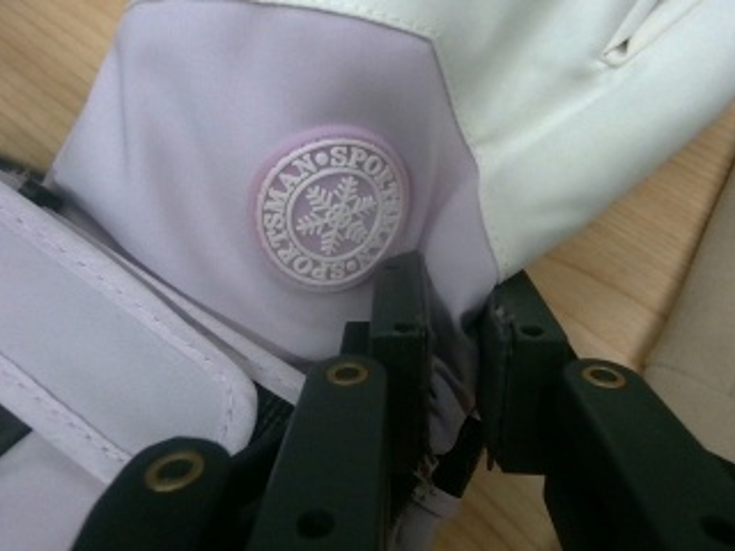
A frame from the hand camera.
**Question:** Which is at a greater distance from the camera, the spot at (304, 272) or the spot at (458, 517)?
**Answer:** The spot at (458, 517)

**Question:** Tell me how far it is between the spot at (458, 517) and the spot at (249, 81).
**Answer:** 9.9 cm

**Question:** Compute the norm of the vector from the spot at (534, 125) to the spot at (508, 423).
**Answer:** 4.9 cm

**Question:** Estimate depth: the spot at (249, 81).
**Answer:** 7.7 cm

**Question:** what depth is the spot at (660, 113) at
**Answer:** 7.8 cm

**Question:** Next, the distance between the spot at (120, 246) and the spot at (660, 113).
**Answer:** 9.0 cm

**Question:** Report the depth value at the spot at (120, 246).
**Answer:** 8.3 cm

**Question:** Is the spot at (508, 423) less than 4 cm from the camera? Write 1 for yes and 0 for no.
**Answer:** 0

